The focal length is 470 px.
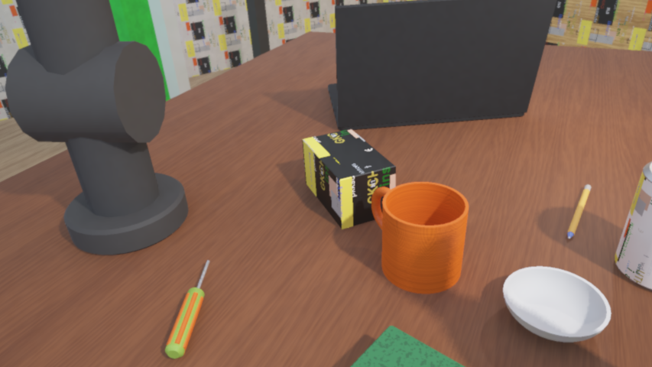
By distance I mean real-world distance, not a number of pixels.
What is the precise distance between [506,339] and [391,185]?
213 mm

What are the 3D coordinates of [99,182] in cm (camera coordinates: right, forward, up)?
(-24.8, 51.8, 0.1)

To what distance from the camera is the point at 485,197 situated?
601mm

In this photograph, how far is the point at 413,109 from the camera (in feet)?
2.580

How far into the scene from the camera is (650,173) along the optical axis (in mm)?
421

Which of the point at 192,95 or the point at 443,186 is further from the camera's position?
the point at 192,95

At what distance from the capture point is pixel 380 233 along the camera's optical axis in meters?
0.547

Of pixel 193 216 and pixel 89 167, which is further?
pixel 193 216

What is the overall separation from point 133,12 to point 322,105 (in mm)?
1679

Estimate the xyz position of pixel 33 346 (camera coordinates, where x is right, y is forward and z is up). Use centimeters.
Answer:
(-26.4, 42.6, -14.7)

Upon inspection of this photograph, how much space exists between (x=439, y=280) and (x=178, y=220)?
12.30 inches

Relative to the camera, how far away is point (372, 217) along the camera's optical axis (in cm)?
56.6

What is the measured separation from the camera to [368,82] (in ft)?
2.451

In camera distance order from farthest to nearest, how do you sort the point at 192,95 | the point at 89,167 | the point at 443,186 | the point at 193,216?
1. the point at 192,95
2. the point at 193,216
3. the point at 89,167
4. the point at 443,186

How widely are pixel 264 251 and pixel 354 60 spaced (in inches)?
13.58

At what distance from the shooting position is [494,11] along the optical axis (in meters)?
0.693

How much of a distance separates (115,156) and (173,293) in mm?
161

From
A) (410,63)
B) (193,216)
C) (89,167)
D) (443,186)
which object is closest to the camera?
(443,186)

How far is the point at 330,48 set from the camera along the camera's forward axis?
4.186 feet

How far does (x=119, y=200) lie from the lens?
53.2 cm

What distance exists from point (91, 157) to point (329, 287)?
0.286m

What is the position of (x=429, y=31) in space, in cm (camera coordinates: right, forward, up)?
(15.3, 70.3, 22.5)
